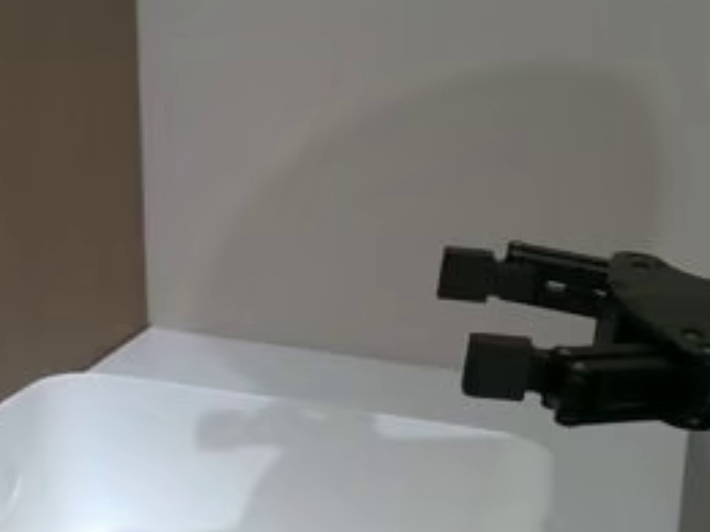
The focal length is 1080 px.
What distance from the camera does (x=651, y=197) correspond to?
89.9cm

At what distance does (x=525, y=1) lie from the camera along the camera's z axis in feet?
2.91

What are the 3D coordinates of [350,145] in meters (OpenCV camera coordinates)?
(-0.006, -0.102, 0.949)

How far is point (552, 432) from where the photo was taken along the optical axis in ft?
2.79

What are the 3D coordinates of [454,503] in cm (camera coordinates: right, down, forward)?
(5.3, 12.8, 58.5)

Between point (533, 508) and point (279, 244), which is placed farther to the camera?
point (279, 244)

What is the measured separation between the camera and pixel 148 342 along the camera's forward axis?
1.01 metres

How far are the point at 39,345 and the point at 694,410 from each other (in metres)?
0.64

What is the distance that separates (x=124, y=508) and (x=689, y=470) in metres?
0.50

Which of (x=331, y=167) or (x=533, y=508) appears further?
(x=331, y=167)

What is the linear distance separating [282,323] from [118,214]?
182 mm

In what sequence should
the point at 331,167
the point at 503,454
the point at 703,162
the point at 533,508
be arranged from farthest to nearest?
1. the point at 331,167
2. the point at 703,162
3. the point at 503,454
4. the point at 533,508

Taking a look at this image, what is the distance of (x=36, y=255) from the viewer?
2.789 feet

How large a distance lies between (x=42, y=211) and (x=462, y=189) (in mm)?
350

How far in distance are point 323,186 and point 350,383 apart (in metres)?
0.17

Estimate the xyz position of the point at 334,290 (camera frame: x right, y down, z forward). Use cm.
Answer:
(-2.0, 2.3, 98.5)

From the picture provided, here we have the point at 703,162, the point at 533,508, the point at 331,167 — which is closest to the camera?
the point at 533,508

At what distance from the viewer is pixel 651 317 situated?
352 millimetres

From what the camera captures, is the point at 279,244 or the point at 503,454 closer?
the point at 503,454

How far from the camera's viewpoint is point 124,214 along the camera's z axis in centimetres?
98.1

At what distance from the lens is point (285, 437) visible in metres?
0.60

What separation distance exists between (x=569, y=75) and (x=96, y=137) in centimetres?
39.0

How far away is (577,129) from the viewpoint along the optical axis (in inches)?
35.43
